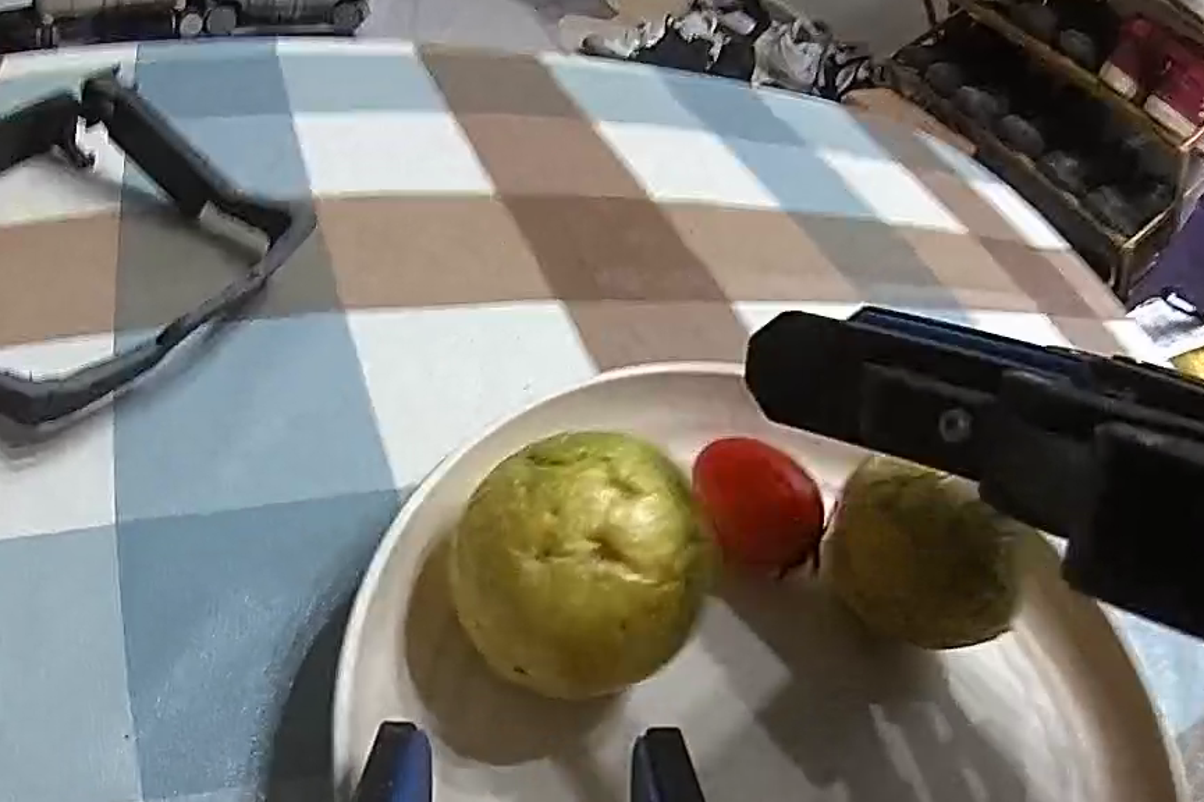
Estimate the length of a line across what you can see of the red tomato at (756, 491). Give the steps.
Real span ≈ 3.7 cm
Edge pixels: (731, 437), (793, 570)
Span in the image = √((793 − 731)² + (570 − 437)²) = 147 px
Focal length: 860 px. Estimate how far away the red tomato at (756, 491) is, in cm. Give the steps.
Distance from the camera = focal length × real span / span in the image = 860 × 3.7 / 147 = 21.6 cm
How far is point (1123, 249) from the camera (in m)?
1.346
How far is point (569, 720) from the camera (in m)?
0.186
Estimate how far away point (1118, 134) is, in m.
1.385
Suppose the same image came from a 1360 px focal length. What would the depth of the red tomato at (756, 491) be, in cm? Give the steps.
Distance from the camera = focal length × real span / span in the image = 1360 × 3.7 / 147 = 34.2 cm
